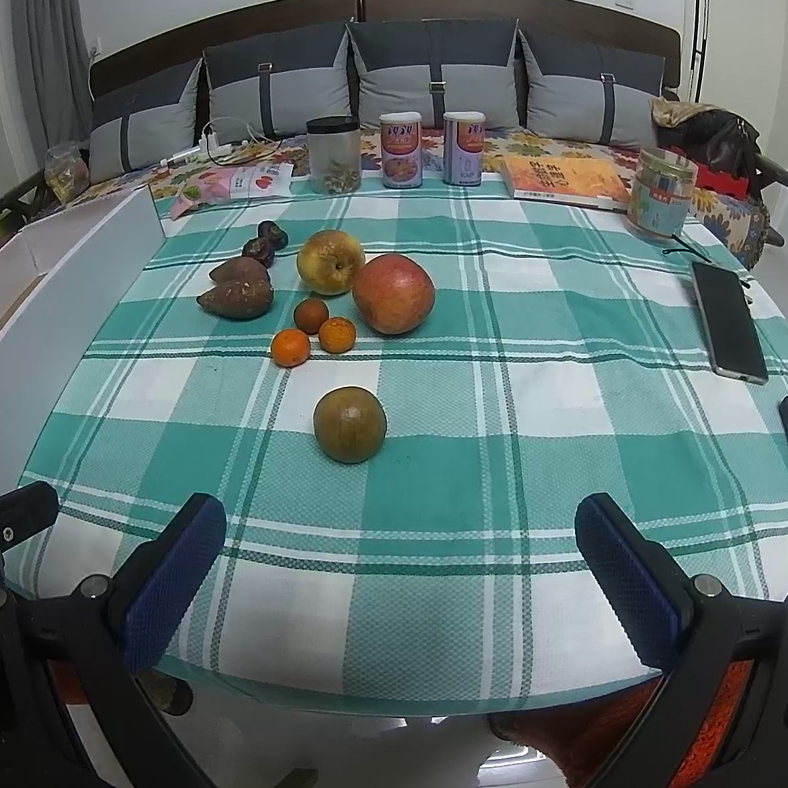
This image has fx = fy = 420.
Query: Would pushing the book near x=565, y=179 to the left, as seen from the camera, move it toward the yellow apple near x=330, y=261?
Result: yes
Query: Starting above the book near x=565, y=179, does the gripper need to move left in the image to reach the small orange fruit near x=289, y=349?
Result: yes
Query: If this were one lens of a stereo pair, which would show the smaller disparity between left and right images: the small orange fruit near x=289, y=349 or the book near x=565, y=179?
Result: the book
